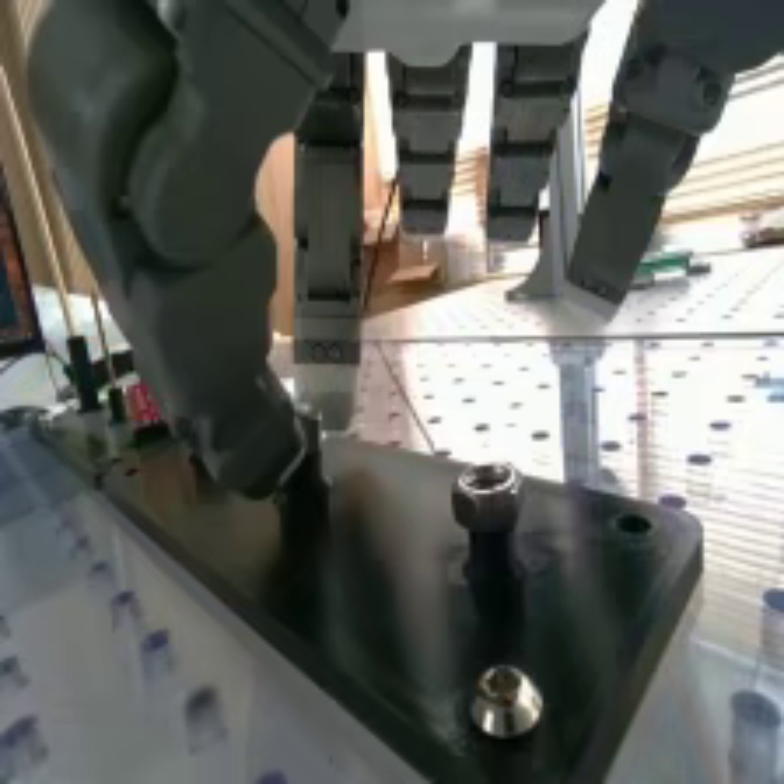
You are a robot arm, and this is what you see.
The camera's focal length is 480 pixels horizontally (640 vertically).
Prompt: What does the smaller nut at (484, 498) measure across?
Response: Approx. 0.012 m

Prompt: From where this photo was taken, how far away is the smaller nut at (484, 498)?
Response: Approx. 0.088 m

